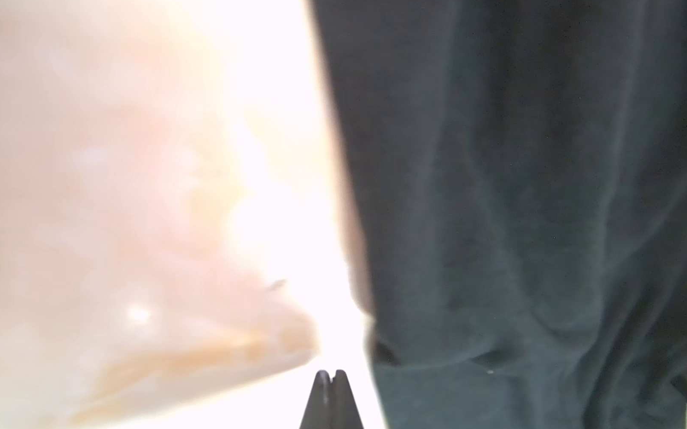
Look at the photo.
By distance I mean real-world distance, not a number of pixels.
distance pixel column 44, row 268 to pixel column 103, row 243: 0.6 inches
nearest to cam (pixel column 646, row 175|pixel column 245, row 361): pixel column 245, row 361
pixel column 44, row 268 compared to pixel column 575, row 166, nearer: pixel column 44, row 268
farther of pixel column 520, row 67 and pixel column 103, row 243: pixel column 520, row 67
